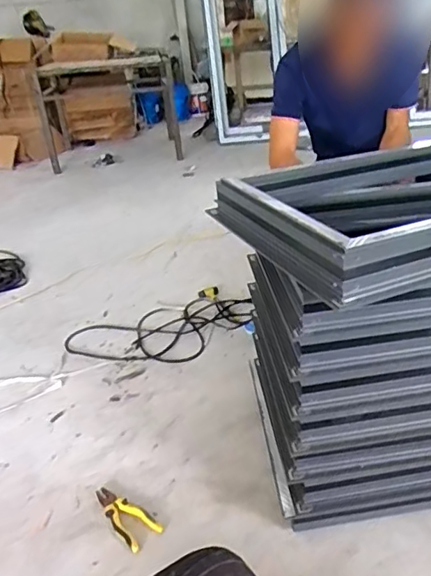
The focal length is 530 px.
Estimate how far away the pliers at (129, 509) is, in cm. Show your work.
Edge pixels: (96, 490), (162, 532)
Physical size parallel to the image plane ≈ 16.9 cm
Size in pixels = √((162 − 96)² + (532 − 490)²) = 78 px
Distance from the camera = focal length × physical size ÷ size in pixels = 530 × 16.9 ÷ 78 = 114.8 cm
